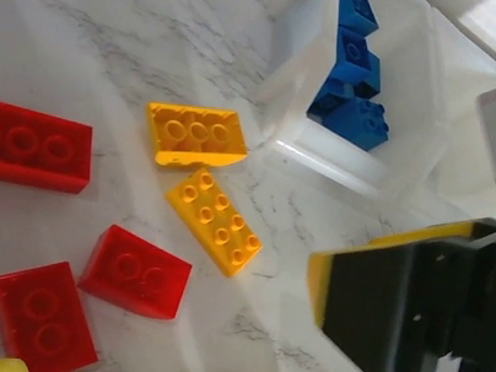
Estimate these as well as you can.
Prompt: The gripper is over the yellow lego at [199, 201] and must go to the blue lego at [357, 122]. Which way across the image should it move, left or right?
Response: Right

Prompt: After releasing the yellow lego at [199, 201], which way in the camera image should the wrist move to get to the blue lego at [357, 122], right or left?
Response: Right

Prompt: Scanning the photo from top to bottom, which of the blue lego at [357, 122] or the yellow lego at [199, 201] would you reach last?
Response: The yellow lego

